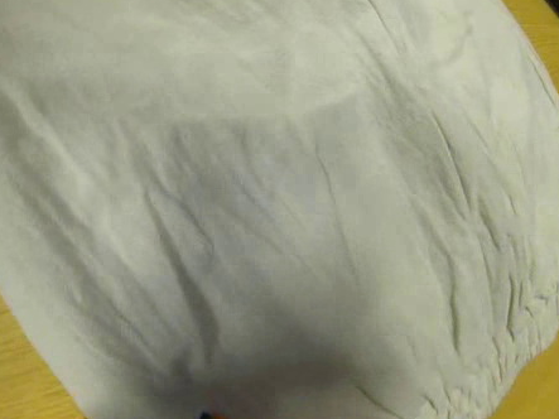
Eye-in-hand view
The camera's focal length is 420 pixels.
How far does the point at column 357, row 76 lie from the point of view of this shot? Depth: 16.0 cm.
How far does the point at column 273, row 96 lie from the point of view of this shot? Depth: 14.4 cm.
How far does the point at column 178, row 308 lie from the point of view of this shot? Depth: 12.6 cm.
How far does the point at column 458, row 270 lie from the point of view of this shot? Depth: 17.3 cm.
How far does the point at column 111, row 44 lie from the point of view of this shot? Depth: 12.3 cm.
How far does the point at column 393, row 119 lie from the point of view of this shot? Depth: 16.5 cm.
